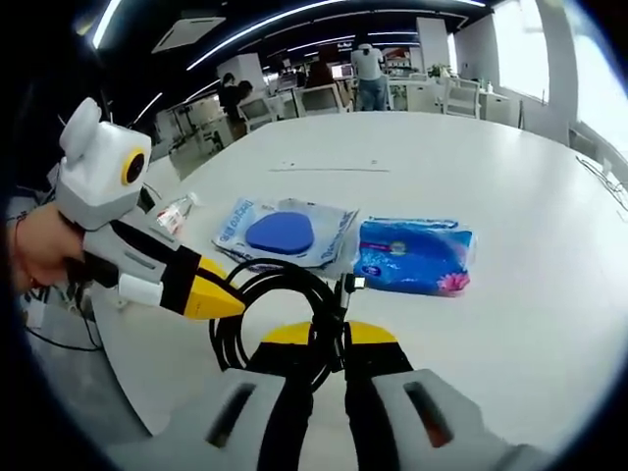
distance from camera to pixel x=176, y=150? 386.6 centimetres
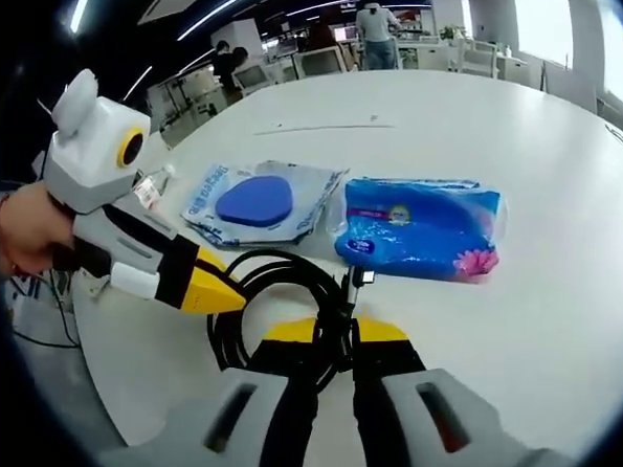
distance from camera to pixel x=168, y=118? 373.7 centimetres
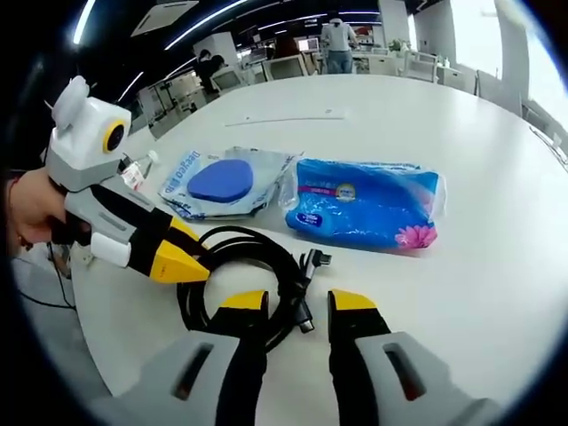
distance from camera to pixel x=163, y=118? 358.8 centimetres
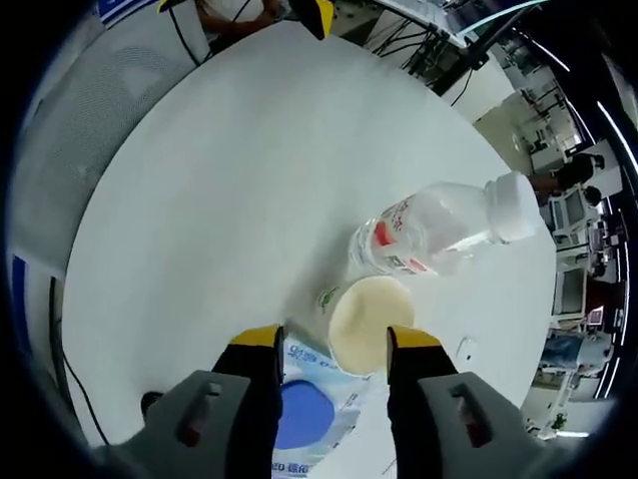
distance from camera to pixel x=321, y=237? 21.6 centimetres
